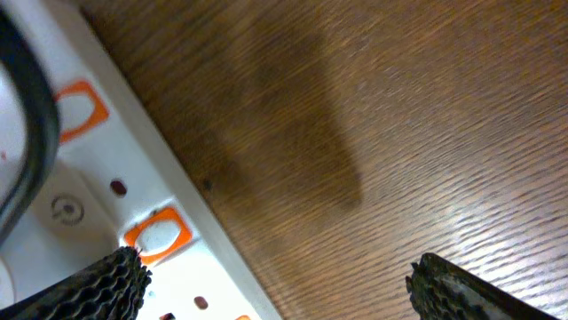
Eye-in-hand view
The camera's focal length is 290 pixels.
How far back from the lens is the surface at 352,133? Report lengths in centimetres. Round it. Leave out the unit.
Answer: 12
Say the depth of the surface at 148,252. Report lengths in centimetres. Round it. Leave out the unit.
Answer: 11
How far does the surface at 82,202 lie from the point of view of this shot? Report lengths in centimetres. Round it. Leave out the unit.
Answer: 10
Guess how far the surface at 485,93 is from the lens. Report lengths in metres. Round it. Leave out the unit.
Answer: 0.11
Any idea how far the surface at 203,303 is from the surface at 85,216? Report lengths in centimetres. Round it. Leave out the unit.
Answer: 6
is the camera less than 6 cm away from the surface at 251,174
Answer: no
